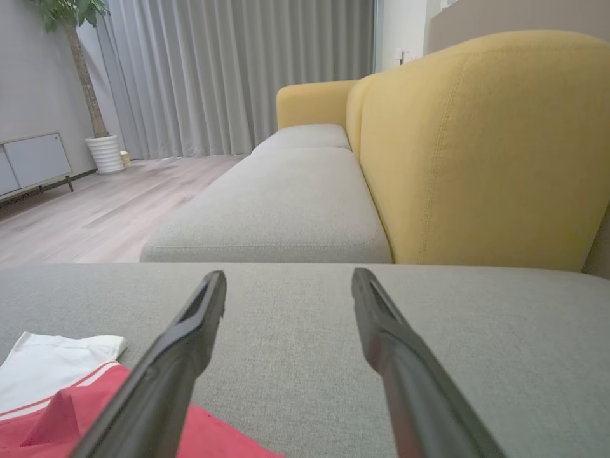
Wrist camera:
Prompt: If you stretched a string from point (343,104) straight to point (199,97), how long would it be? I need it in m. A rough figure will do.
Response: 1.9

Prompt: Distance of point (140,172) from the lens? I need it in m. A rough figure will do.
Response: 3.2

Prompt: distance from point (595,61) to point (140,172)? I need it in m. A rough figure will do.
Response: 3.4

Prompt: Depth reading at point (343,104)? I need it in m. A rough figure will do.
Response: 2.7

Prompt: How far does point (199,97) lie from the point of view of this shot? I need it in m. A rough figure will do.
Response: 3.7

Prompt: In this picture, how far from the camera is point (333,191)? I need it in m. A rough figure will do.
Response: 0.9

